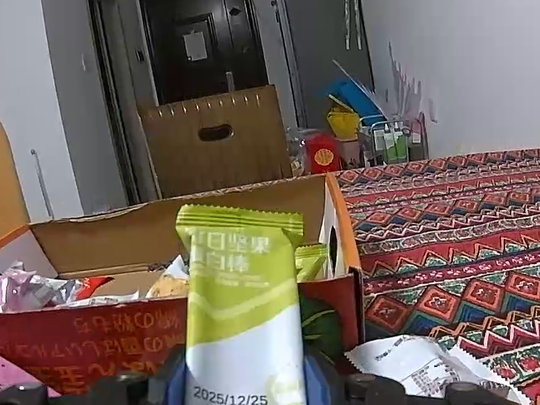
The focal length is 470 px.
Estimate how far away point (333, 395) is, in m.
0.101
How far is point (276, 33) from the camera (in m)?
4.508
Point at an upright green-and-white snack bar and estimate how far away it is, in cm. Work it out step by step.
Location: (242, 296)
Edge pixels: (186, 344), (302, 343)
Size in the image = √((302 - 186)² + (344 - 343)²) = 116 px
True size ≈ 3.5 cm
Distance = focal length × true size / size in the image = 470 × 3.5 / 116 = 14.2 cm
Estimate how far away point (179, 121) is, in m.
1.256
